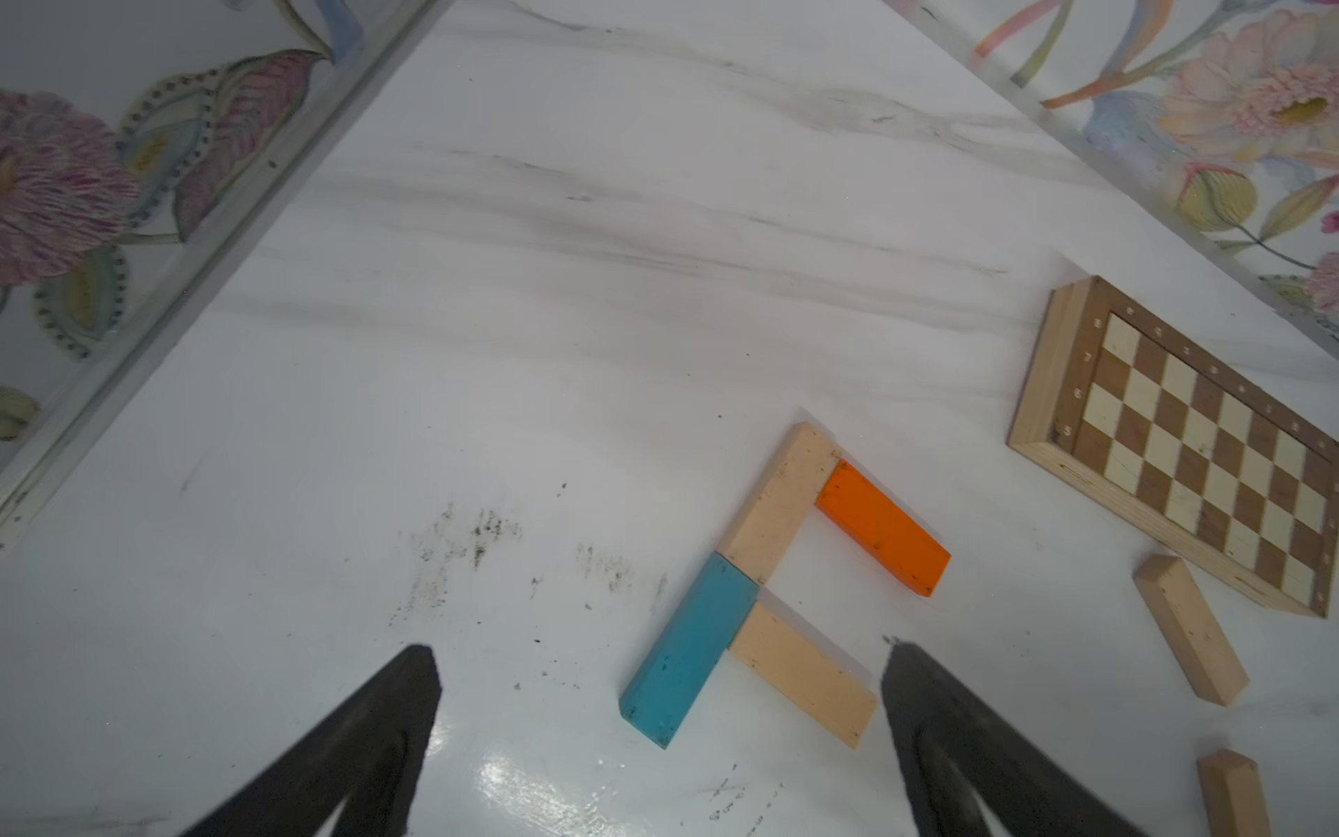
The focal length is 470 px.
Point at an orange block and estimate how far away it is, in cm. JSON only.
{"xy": [858, 507], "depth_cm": 27.6}
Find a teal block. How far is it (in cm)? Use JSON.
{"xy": [708, 617], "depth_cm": 24.9}
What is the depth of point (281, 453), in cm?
23.3
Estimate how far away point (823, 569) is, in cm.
28.1
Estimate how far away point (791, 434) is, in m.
0.285
